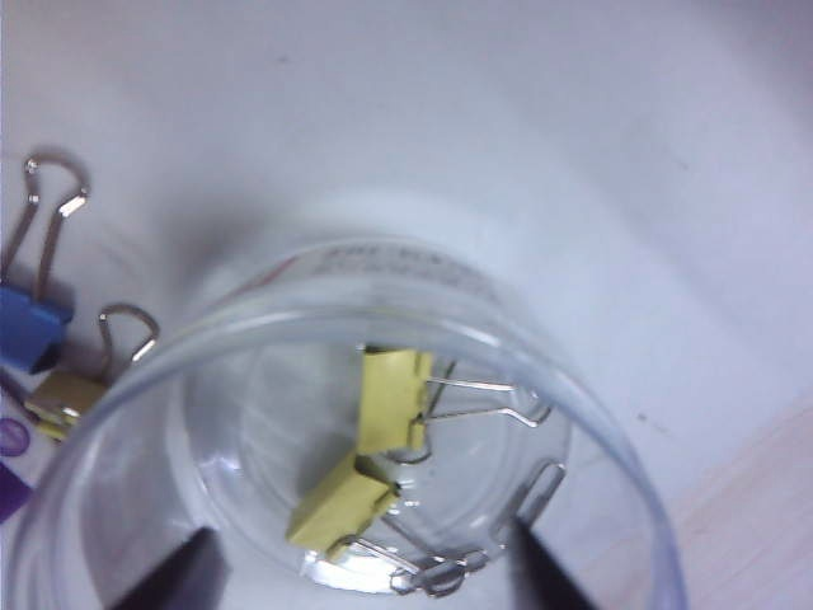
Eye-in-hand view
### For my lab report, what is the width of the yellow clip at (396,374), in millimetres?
Around 15 millimetres across.

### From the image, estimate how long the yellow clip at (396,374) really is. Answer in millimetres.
Approximately 24 millimetres.

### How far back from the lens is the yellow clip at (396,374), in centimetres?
The yellow clip at (396,374) sits about 13.3 centimetres away.

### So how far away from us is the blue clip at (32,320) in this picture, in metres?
Maybe 0.132 metres.

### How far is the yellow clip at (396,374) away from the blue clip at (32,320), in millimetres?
Straight line: 84 millimetres.

